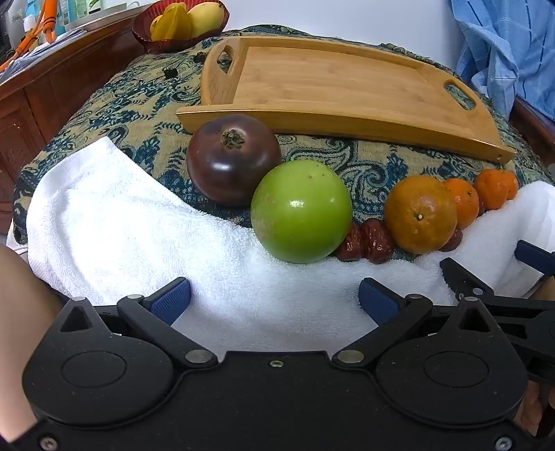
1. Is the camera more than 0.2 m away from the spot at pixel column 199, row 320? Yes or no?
no
